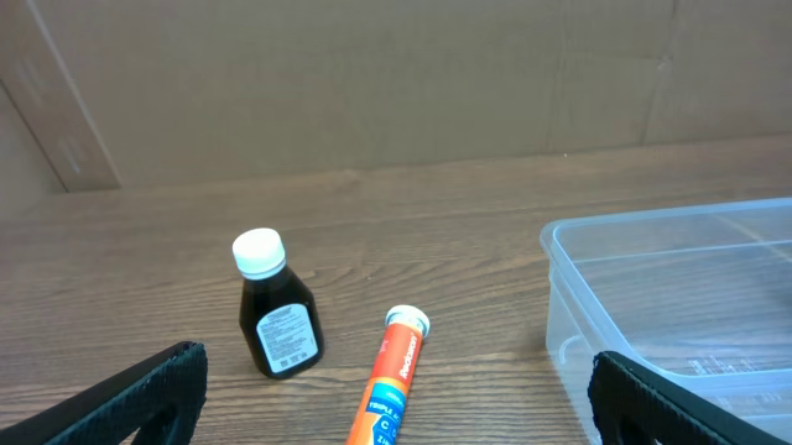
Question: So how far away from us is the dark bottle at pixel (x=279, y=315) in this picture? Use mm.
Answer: Somewhere near 267 mm.

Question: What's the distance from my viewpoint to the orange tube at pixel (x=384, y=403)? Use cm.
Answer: Looks like 24.0 cm.

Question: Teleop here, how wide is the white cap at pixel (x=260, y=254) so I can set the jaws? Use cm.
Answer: Just about 2.9 cm.

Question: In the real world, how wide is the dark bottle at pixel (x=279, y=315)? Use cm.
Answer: My estimate is 4.7 cm.

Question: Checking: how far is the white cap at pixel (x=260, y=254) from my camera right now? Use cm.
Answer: Its depth is about 25.1 cm.

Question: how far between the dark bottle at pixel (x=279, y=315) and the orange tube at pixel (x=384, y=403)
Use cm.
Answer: Looks like 8.9 cm.

